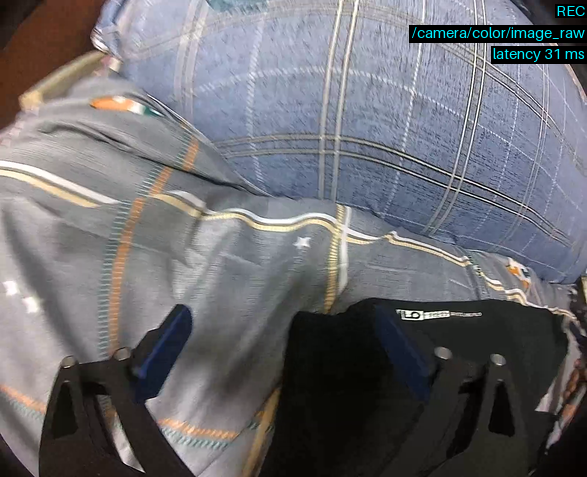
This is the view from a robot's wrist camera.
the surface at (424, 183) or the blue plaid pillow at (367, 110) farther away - The surface at (424, 183)
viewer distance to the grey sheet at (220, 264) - 17 cm
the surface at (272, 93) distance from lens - 18 cm
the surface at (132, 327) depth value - 13 cm
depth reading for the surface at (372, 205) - 25 cm
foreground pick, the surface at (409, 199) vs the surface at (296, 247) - The surface at (296, 247)
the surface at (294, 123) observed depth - 20 cm
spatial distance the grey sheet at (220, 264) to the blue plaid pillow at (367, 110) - 19 cm
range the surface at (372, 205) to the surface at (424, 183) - 7 cm
